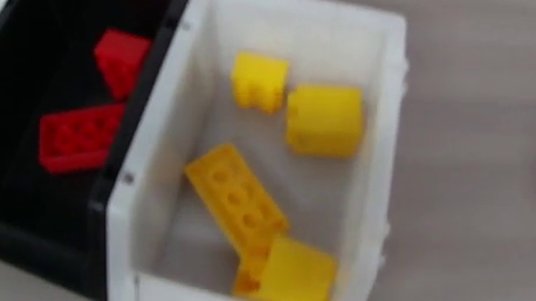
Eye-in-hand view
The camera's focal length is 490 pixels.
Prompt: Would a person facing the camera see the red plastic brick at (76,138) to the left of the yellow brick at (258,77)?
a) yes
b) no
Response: b) no

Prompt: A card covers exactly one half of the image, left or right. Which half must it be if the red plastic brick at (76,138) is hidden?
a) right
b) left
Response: b) left

